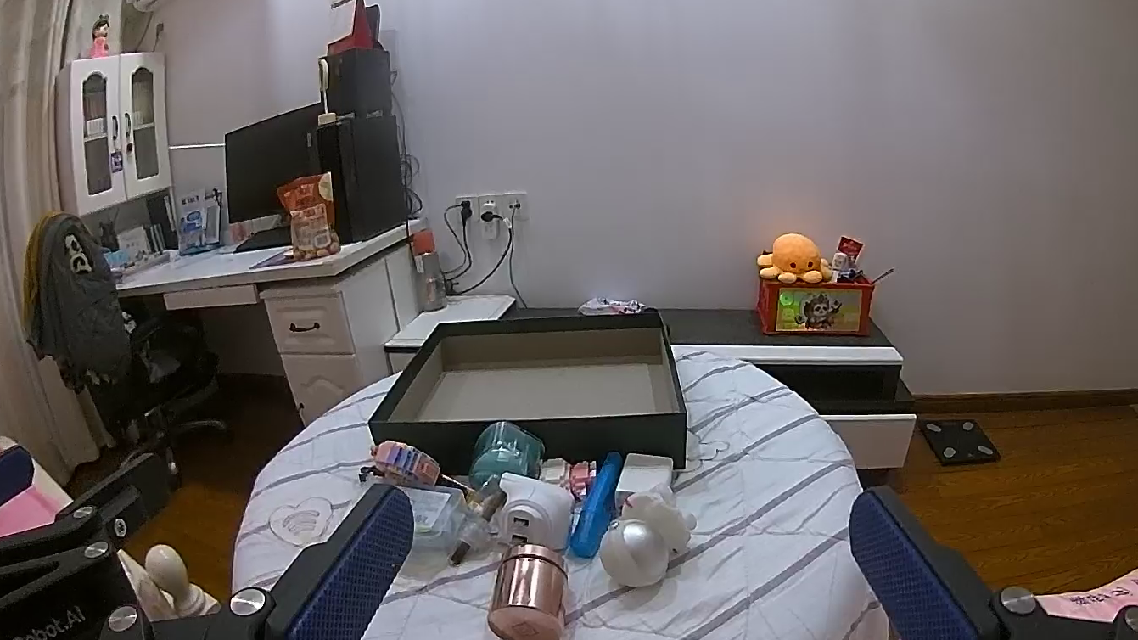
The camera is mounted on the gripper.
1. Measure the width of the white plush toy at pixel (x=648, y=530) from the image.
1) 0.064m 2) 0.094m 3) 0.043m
3
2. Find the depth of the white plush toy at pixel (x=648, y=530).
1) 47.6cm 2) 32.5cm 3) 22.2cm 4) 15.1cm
2
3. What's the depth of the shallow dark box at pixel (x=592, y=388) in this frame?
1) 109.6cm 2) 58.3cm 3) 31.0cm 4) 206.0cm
2
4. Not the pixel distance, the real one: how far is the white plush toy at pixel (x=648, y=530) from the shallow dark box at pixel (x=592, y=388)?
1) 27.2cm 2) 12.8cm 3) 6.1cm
1
